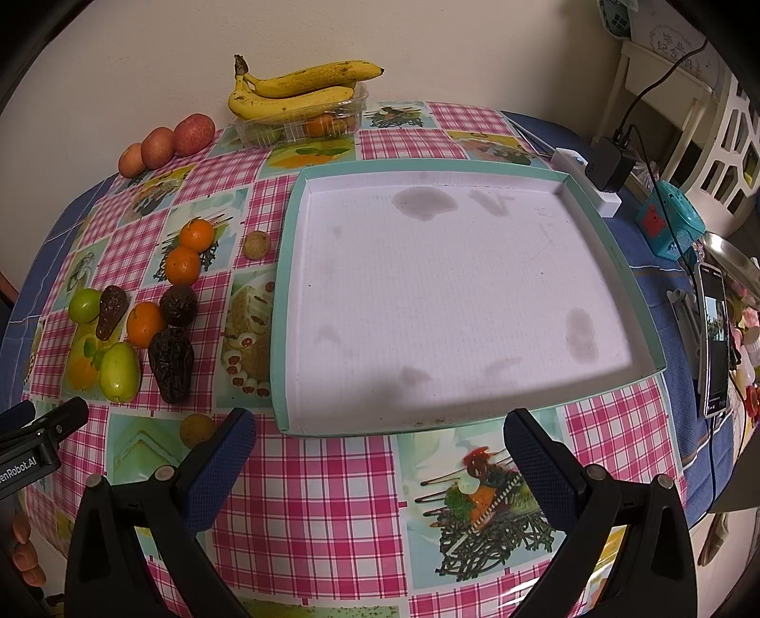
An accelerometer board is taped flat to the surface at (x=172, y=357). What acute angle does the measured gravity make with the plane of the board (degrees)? 47
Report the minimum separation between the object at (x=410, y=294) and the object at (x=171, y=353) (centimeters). 7
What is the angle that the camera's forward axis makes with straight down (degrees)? 31
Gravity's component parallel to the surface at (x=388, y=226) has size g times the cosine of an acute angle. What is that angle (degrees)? 89
